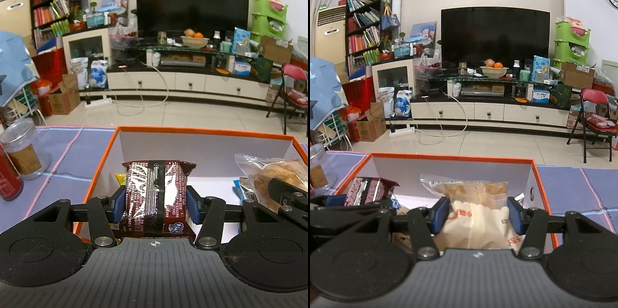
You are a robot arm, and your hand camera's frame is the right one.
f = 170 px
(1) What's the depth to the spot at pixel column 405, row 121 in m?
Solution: 1.53 m.
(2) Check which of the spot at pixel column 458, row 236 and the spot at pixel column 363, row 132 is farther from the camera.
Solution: It would be the spot at pixel column 363, row 132.
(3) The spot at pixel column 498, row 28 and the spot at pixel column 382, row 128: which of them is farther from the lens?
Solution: The spot at pixel column 382, row 128 is deeper.
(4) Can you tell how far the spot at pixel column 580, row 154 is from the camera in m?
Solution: I'd say 1.16 m.
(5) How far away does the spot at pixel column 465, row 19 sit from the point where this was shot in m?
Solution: The spot at pixel column 465, row 19 sits about 1.27 m away.
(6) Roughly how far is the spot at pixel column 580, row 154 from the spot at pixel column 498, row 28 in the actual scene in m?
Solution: Close to 1.28 m.
